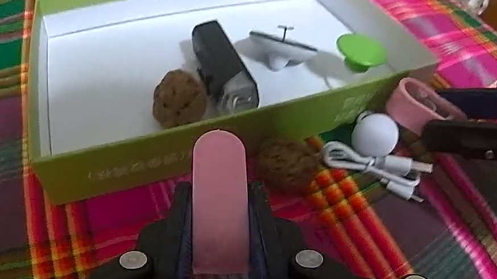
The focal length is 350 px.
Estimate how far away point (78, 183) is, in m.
0.141
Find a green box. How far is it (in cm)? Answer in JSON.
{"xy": [162, 166], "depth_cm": 15.5}
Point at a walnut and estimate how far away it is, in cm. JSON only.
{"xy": [179, 106], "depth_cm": 17.0}
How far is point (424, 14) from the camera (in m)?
0.325
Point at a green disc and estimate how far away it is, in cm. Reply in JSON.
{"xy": [361, 52], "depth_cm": 20.1}
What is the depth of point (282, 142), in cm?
15.7
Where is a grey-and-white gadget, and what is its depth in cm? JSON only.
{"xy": [281, 49], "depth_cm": 21.8}
